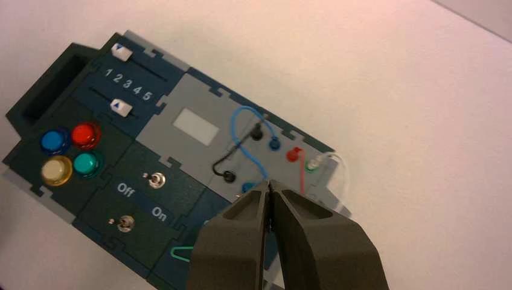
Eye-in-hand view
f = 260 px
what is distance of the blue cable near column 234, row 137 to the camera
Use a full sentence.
The blue cable near column 234, row 137 appears at a camera distance of 28.9 cm.

